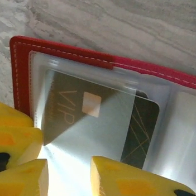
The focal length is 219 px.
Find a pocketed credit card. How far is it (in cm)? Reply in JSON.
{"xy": [139, 129], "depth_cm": 9.5}
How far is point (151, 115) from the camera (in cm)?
9.1
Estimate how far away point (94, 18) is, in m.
0.098
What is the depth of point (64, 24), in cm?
10.7
